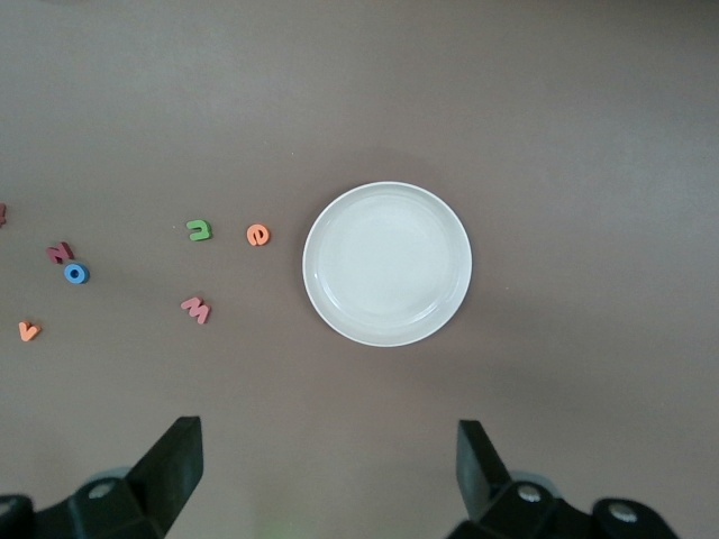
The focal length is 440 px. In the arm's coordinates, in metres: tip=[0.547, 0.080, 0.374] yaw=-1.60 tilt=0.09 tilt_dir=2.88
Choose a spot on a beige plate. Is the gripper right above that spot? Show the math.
Beige plate: pixel (388, 264)
Going straight down, the gripper lands at: (356, 259)
Offset right in the picture ≈ 0.038 m
Offset up in the picture ≈ -0.006 m
Picture right, in the arm's axes = (cos(yaw), sin(yaw)) = (cos(-1.60), sin(-1.60)) = (-0.029, -1.000)
Picture up, in the arm's axes = (-sin(yaw), cos(yaw)) = (1.000, -0.029)
Move = offset right × picture right + offset up × picture up = 0.038 × (-0.029, -1.000) + (-0.006) × (1.000, -0.029) = (-0.007, -0.038) m
Goal = tip + move = (0.547, 0.080) + (-0.007, -0.038) = (0.540, 0.042) m
Length of the move = √((-0.007)² + (-0.038)²) = 0.039 m
Lined up (within 0.02 m)? 0.039 ≥ 0.02, so no
